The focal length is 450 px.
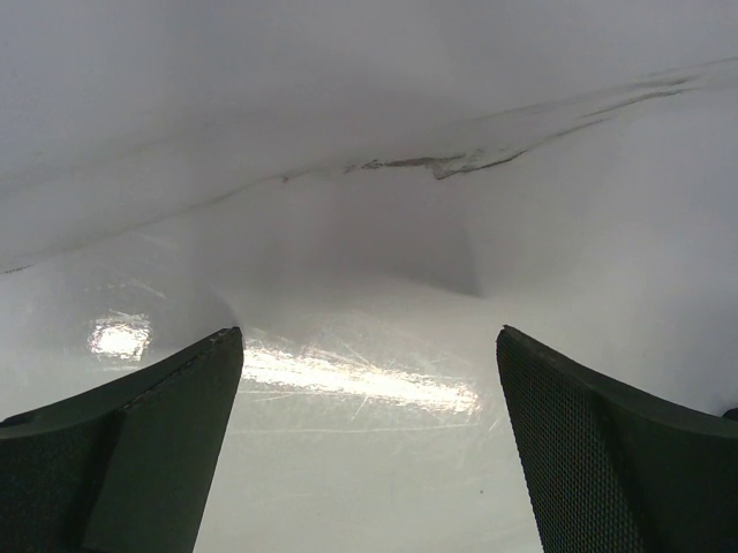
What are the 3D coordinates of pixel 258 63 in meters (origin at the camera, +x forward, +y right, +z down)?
(0.126, -0.031, -0.060)

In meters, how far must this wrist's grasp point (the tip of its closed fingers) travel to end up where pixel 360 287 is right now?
0.016

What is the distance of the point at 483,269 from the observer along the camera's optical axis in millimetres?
161

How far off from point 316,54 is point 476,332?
10.9cm

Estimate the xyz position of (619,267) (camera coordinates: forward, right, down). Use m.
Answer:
(0.173, 0.096, -0.004)

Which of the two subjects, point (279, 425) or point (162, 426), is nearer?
point (162, 426)

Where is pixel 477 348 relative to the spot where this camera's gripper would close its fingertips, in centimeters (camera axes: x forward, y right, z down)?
(2.3, 4.8, 0.9)

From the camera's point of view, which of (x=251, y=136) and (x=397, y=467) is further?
(x=397, y=467)

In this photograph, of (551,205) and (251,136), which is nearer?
(251,136)

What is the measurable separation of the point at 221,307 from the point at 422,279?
0.068m

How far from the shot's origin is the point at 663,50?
0.147 m

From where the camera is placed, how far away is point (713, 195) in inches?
6.69

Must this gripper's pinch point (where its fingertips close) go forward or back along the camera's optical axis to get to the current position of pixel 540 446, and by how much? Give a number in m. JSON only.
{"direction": "back", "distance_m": 0.039}

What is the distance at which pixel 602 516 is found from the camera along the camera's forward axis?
8.1 centimetres

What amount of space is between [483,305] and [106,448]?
127 mm

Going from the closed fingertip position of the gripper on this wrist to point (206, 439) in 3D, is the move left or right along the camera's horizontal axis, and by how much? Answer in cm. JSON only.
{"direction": "left", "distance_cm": 3.7}

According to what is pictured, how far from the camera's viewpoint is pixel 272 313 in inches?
5.97

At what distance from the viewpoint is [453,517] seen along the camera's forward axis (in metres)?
0.200

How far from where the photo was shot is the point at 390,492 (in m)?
0.188

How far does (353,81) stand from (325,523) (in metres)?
0.170

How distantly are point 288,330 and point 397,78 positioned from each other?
8.8 centimetres

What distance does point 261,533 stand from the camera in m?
0.182

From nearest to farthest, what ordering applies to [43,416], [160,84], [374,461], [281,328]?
[43,416] → [160,84] → [281,328] → [374,461]

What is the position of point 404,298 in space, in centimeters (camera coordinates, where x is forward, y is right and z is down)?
(15.9, 1.2, 0.7)

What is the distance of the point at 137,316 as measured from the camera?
143mm

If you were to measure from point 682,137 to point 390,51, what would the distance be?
0.110 metres

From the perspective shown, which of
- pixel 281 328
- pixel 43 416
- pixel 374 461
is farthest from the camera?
pixel 374 461
